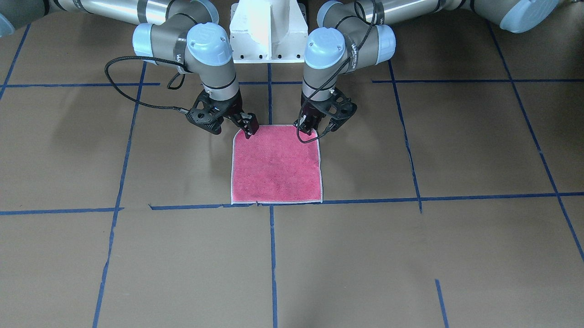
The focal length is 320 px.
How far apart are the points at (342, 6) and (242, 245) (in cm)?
61.6
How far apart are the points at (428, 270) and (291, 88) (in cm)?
64.0
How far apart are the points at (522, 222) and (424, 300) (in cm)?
35.8
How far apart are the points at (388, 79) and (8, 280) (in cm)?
114.5
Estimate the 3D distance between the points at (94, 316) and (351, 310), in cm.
58.0
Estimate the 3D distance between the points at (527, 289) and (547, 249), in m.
0.128
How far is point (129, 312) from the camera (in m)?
0.716
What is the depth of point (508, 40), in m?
1.121
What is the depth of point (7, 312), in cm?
70.4
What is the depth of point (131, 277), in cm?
74.8
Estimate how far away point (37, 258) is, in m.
0.753
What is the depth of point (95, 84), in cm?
96.8
